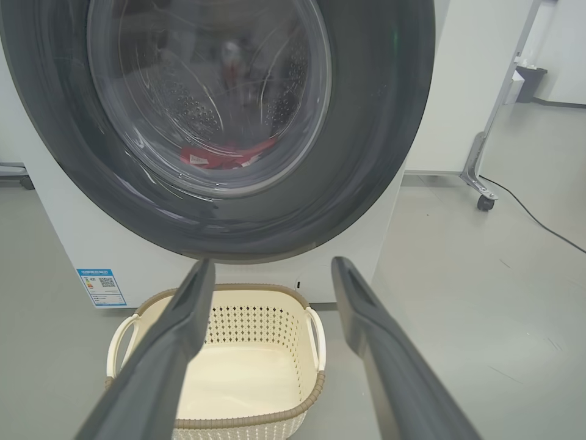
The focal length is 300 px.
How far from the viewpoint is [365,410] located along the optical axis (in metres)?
0.464

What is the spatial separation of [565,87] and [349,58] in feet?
10.295

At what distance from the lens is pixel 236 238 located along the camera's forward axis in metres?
0.400

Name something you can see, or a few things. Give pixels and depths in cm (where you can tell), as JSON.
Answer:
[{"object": "dark cable", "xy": [561, 237]}, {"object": "washing machine door", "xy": [377, 153], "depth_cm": 35.1}, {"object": "white washing machine", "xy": [78, 244], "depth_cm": 43.7}, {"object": "cream basket", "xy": [249, 418], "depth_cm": 30.3}]

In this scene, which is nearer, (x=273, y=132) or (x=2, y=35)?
(x=2, y=35)

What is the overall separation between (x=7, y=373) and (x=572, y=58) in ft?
11.746

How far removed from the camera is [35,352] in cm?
41.4

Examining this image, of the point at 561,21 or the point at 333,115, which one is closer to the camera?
the point at 333,115

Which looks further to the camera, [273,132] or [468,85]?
[468,85]

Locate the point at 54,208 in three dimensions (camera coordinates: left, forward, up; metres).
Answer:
(0.341, 0.398, 0.017)

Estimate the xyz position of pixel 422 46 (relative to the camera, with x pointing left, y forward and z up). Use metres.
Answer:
(-0.119, 0.287, 0.159)

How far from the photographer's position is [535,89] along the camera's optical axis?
2.573m

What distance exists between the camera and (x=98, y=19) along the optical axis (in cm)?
31.4

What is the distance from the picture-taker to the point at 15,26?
264 millimetres

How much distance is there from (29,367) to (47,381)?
0.039 meters

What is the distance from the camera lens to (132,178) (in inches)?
14.54

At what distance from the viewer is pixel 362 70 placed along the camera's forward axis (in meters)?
0.337

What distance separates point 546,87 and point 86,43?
3.297 meters
